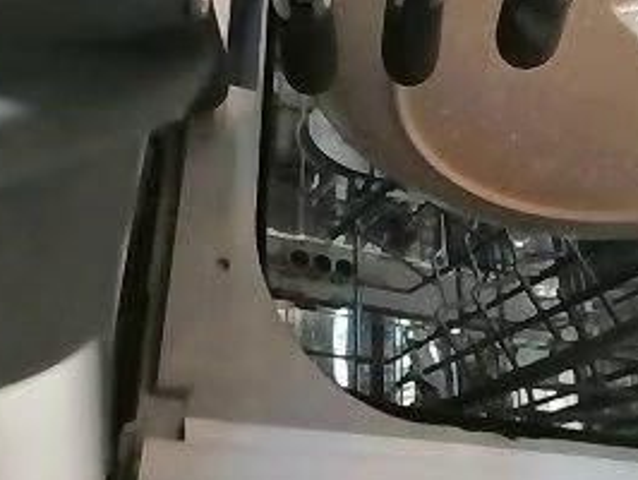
Measured from the camera, the spot at (63, 10) is 52 mm away.
The distance between the lens and the spot at (27, 234) is 58 mm.
The range from the camera to the spot at (89, 457) is 76 mm.
Of the spot at (610, 6) and the spot at (624, 128), the shallower in depth is the spot at (610, 6).
The camera sees the spot at (123, 243) at a depth of 68 mm.
In camera coordinates, the spot at (456, 178) has a depth of 271 mm.
